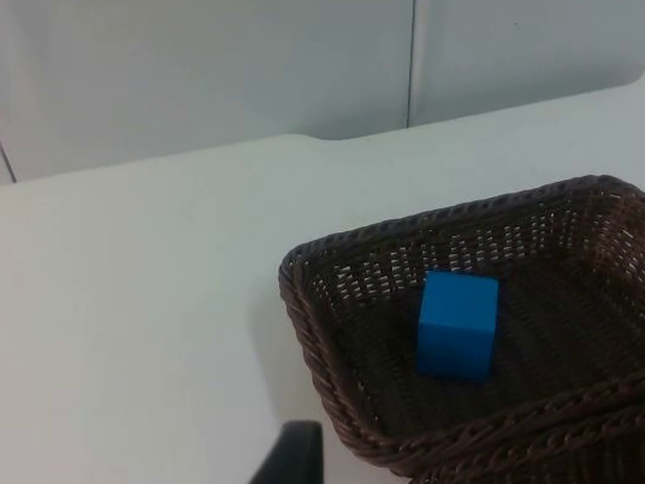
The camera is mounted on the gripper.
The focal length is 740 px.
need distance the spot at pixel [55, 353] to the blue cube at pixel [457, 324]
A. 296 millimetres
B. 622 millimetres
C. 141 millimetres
A.
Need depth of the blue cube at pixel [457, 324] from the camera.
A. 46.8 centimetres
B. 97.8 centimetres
A.
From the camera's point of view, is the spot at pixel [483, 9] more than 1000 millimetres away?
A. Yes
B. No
B.
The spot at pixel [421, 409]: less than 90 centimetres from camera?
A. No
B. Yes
B.
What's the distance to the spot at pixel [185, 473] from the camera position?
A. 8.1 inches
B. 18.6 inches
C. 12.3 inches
B.
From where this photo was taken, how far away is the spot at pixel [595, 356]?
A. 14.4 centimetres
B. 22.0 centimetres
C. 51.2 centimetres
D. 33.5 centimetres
C.
